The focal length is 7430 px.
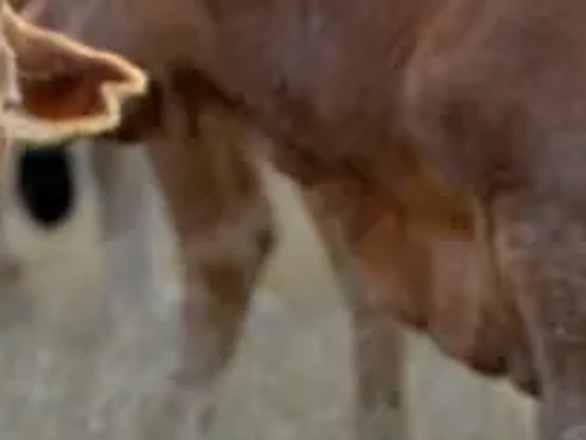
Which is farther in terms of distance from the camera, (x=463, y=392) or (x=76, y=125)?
(x=463, y=392)

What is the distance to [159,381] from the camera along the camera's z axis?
20204 millimetres

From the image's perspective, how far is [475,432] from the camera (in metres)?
18.5

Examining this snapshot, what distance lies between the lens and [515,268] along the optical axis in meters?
15.8

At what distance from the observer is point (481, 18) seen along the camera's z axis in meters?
16.1

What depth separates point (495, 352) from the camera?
16483 mm

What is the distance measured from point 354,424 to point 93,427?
2.91 feet

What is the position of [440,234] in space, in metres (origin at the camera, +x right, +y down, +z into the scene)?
(0.33, 0.03, 16.69)

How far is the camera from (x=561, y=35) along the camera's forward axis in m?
15.8

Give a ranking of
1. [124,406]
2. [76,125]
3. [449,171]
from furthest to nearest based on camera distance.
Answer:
[124,406] > [449,171] > [76,125]

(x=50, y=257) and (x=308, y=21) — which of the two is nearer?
(x=308, y=21)

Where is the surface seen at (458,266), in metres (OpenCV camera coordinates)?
(0.37, 0.10, 16.56)

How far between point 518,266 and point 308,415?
4.24 metres

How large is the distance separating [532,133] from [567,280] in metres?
0.35

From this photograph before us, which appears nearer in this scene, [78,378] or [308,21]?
[308,21]

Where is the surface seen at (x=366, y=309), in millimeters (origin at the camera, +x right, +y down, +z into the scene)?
(195, 237, 19738)

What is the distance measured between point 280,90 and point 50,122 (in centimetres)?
349

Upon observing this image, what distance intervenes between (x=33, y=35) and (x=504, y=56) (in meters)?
2.35

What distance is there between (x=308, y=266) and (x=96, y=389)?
293 inches

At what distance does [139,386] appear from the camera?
64.7 feet

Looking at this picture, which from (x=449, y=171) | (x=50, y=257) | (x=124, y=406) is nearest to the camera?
(x=449, y=171)

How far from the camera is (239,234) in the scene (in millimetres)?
20930

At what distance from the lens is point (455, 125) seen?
16.0 m
